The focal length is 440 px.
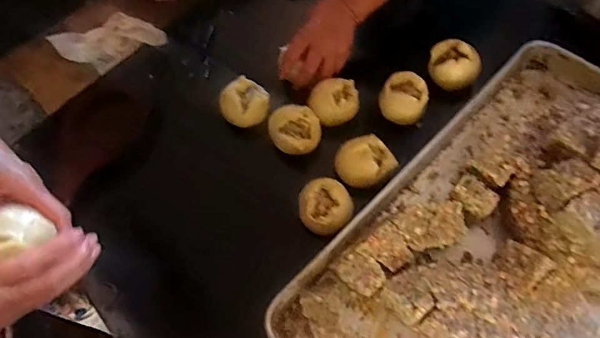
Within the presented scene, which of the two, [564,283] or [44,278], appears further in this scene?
[564,283]

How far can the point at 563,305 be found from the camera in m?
0.524

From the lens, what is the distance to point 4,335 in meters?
0.647

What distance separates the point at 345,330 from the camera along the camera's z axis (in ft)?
1.863

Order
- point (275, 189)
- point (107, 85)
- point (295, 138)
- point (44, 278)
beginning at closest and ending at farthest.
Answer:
1. point (44, 278)
2. point (295, 138)
3. point (107, 85)
4. point (275, 189)

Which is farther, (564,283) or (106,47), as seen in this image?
(106,47)

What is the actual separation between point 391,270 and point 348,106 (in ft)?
0.829

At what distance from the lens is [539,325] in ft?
1.676

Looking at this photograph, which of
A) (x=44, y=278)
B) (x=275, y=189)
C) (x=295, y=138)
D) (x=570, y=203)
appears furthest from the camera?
(x=275, y=189)

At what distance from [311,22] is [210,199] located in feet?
1.277

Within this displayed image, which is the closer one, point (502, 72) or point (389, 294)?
point (389, 294)

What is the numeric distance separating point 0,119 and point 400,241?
716 mm

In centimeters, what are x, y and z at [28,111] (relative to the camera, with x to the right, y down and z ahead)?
(-49.2, -10.4, 80.1)

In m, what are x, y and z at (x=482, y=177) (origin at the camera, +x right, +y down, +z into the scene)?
(0.252, 0.012, 0.612)

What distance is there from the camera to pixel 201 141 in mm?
821

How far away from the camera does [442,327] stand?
52.2 cm

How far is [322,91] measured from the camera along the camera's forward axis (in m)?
0.673

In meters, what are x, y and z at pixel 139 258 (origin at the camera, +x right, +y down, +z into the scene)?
(-0.290, 0.162, 0.797)

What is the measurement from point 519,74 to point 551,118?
127 millimetres

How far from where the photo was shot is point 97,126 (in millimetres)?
731

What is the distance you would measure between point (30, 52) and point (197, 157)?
1.242ft

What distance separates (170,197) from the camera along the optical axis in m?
0.816

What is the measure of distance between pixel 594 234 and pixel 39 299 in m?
0.577
